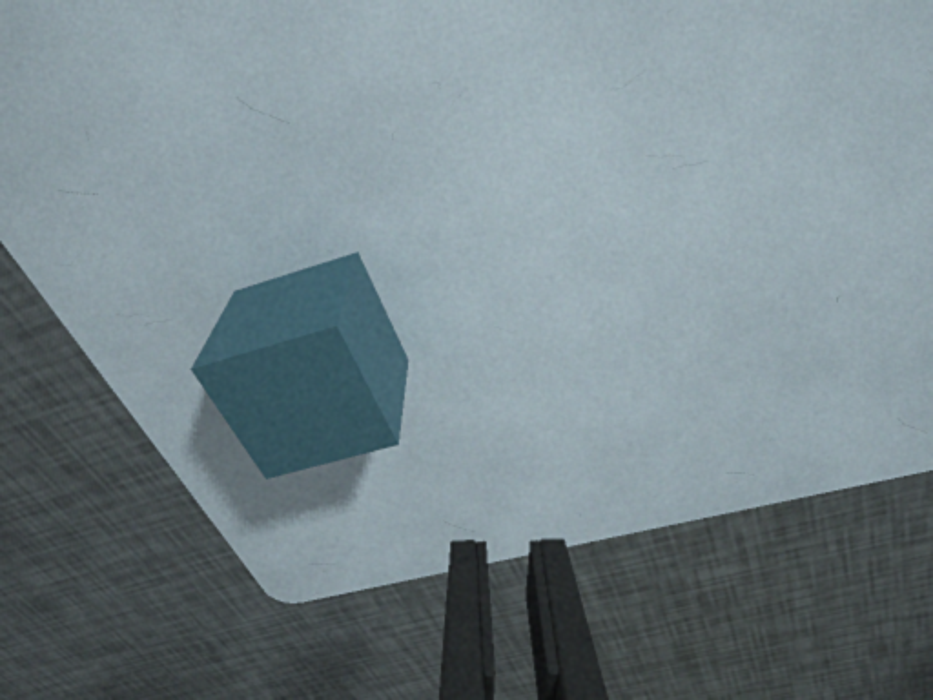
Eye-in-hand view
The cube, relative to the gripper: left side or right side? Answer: left
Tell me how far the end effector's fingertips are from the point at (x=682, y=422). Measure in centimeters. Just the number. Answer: 13.5
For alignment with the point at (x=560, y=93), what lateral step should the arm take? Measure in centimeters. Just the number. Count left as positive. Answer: -2.0
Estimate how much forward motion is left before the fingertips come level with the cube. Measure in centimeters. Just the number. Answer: 6.5
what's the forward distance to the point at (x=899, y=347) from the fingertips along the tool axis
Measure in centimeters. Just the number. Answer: 10.1
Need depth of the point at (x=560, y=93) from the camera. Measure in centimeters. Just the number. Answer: 17.8
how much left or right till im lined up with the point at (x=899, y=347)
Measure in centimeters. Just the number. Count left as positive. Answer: -13.2
